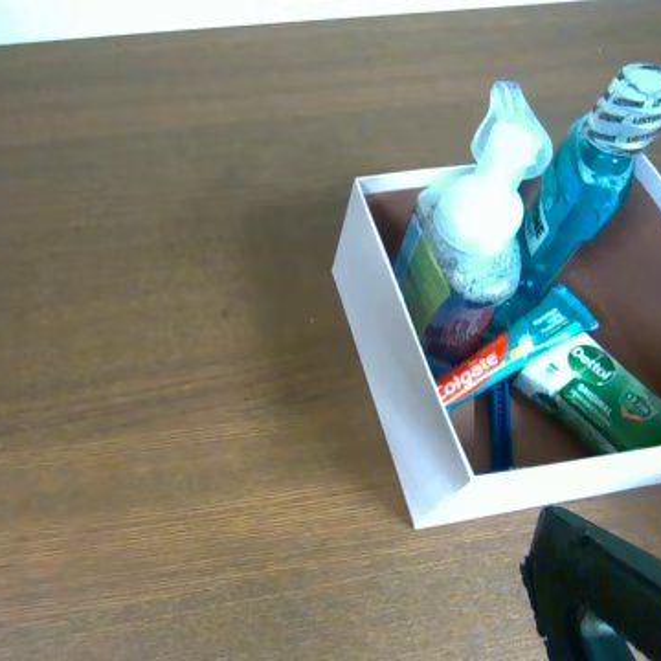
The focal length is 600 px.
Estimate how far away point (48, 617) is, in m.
0.31
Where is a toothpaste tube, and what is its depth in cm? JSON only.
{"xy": [577, 382], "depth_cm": 36.0}
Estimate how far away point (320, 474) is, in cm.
35.7
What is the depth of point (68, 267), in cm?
43.3
